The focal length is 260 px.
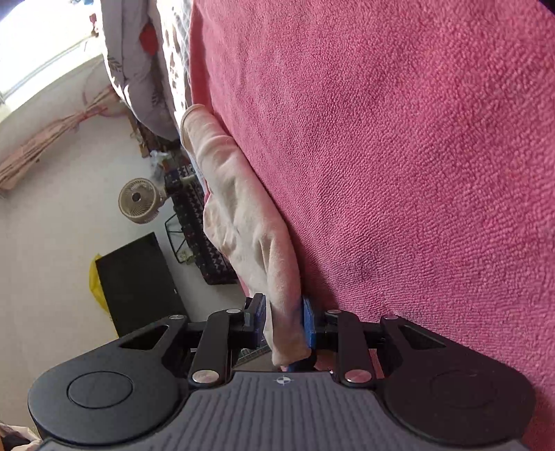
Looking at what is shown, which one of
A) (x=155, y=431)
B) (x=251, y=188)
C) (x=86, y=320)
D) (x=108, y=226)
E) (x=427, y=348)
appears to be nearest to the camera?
(x=155, y=431)

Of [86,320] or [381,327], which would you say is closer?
[381,327]

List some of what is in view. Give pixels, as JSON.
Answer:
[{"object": "cream garment", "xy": [242, 222]}, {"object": "pink terry blanket", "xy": [398, 173]}]

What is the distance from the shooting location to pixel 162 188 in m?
1.48

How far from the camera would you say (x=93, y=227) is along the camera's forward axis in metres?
1.57

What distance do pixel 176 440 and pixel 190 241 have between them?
1529mm

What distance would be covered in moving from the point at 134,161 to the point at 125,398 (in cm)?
224.3

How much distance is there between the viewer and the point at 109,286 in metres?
1.43

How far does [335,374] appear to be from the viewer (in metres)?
0.06

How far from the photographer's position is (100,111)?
5.557ft

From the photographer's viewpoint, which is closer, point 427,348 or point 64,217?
point 427,348

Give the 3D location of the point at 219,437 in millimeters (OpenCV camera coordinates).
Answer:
(-12, 38, 38)

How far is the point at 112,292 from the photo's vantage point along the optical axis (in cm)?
141.8

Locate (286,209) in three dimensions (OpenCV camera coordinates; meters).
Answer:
(0.002, -0.017, 0.145)

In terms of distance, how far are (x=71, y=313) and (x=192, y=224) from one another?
1.14 metres

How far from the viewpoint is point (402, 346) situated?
2.63 inches

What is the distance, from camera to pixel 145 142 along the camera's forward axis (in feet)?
5.60

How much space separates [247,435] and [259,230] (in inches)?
4.54
